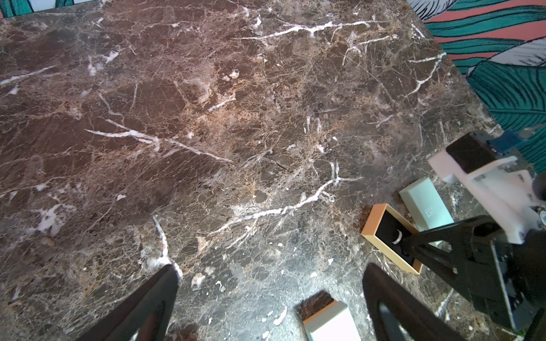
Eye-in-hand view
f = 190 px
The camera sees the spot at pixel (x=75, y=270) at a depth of 191 millimeters.
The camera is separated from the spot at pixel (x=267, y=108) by 285 millimeters.
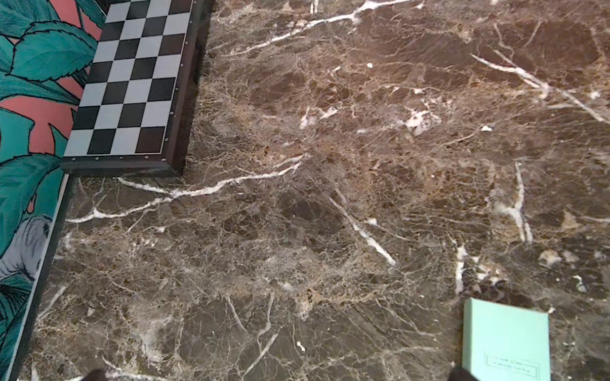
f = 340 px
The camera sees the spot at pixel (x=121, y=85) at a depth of 404 millimeters.
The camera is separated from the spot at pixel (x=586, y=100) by 353 millimeters.
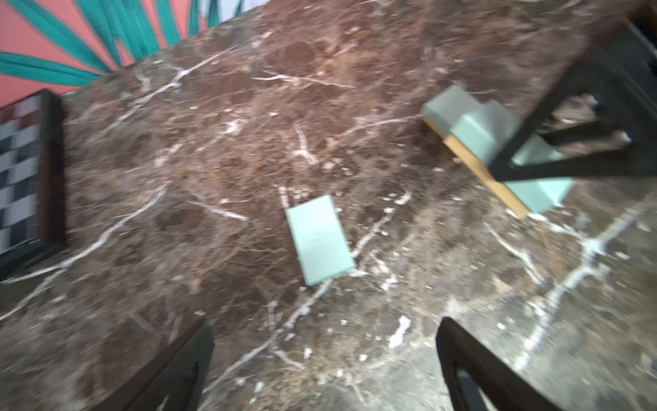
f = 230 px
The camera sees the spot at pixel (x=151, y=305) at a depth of 266 millimeters.
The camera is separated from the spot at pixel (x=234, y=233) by 288 millimeters.
